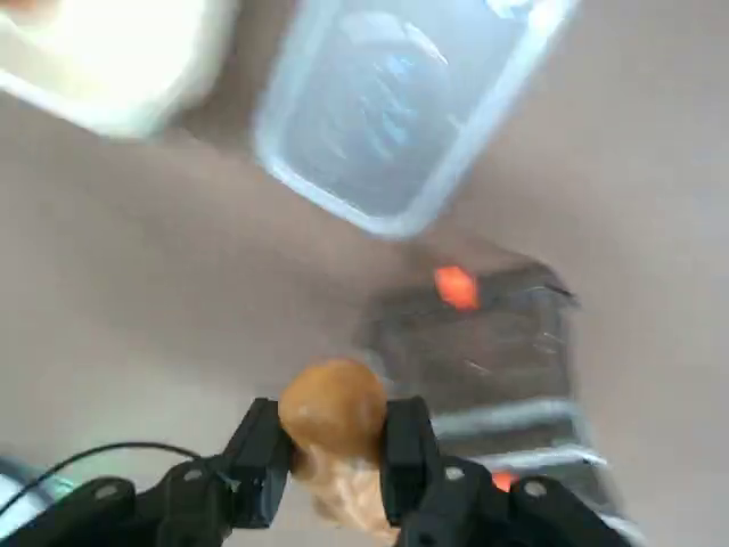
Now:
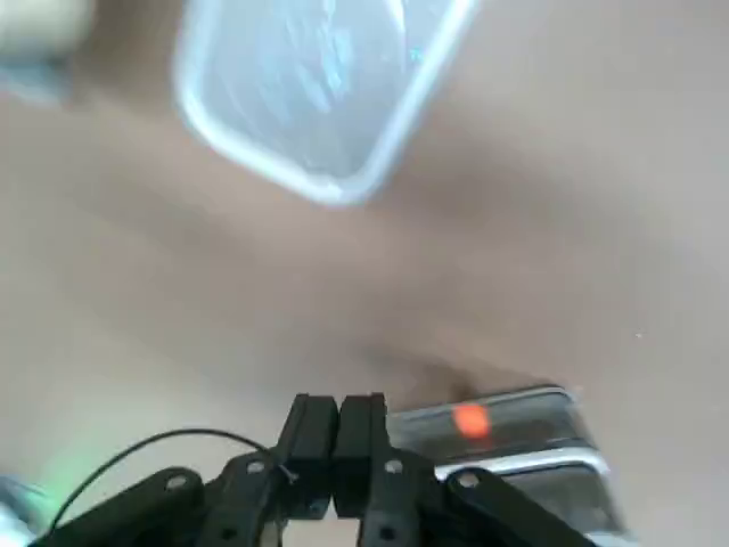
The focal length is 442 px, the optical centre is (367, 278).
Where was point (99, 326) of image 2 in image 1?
[157, 335]
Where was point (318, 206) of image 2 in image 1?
[370, 239]
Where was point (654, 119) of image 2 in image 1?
[650, 182]
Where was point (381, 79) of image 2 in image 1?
[433, 140]
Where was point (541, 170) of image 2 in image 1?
[559, 218]
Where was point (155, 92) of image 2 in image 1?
[238, 140]
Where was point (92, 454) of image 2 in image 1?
[132, 450]
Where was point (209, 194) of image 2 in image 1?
[274, 225]
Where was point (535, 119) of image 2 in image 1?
[557, 178]
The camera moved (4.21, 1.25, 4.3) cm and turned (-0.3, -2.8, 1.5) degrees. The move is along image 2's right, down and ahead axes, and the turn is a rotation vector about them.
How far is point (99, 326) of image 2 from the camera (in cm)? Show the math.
Match in image 1: (157, 335)
Lens distortion: small
Corrected for the turn = (157, 335) rotated by (0.3, 2.8, -1.5) degrees = (185, 337)
Shift in x = 185 − 99 = 86 px
Pixels from centre = 185 − 367 = -182 px
Depth = (focal length × move right − pixels from centre × move ahead) / shift = (442 × 4.21 − (-182) × 4.3) / 86 = (1860.82 − (-782.6)) / 86 = 2643.42 / 86 = 30.7 cm
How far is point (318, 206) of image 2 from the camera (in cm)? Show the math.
Match in image 1: (370, 239)
Lens distortion: small
Corrected for the turn = (370, 239) rotated by (0.3, 2.8, -1.5) degrees = (391, 236)
Shift in x = 391 − 318 = 73 px
Pixels from centre = 391 − 367 = 24 px
Depth = (focal length × move right − pixels from centre × move ahead) / shift = (442 × 4.21 − 24 × 4.3) / 73 = (1860.82 − 103.2) / 73 = 1757.62 / 73 = 24.1 cm
